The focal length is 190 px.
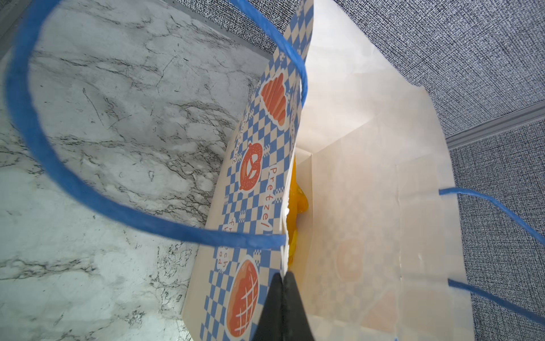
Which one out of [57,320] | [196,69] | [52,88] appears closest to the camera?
[57,320]

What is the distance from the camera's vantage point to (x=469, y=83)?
0.539 meters

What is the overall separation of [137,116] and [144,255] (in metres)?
0.200

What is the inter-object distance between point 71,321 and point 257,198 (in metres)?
0.291

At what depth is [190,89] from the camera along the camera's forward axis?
14.06 inches

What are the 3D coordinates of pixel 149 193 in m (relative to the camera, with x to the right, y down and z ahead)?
(-0.195, 0.028, 0.286)

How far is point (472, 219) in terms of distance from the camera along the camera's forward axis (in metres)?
0.658

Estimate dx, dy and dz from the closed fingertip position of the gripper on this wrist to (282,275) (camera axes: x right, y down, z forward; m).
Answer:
(0.002, -0.011, -0.014)

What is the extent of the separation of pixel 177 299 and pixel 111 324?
72 mm

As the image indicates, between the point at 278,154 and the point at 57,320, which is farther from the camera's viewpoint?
the point at 57,320

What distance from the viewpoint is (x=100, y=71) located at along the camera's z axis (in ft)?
0.969

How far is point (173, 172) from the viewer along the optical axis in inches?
12.13

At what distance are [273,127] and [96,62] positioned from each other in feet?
1.175

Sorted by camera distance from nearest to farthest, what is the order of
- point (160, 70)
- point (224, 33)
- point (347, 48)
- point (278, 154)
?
point (278, 154)
point (347, 48)
point (160, 70)
point (224, 33)

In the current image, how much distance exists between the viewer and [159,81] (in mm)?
333

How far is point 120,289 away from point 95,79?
0.942 ft

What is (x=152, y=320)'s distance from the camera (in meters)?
0.253

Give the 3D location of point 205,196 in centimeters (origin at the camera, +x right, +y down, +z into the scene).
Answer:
(-12.3, 3.7, 32.3)

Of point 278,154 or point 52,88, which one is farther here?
point 52,88

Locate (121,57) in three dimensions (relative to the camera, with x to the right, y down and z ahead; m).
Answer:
(-0.260, -0.179, 0.314)

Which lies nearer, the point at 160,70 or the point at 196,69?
the point at 160,70

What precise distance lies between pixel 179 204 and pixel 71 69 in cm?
24.0

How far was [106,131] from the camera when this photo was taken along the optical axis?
280 mm

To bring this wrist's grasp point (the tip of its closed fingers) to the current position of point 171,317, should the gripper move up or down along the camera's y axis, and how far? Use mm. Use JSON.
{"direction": "down", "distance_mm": 136}

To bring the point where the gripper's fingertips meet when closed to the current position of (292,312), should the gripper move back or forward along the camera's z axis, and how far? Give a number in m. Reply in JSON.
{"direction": "back", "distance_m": 0.026}

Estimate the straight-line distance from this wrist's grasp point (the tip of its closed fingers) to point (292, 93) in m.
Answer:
0.094

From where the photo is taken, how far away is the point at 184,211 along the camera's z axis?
303 millimetres
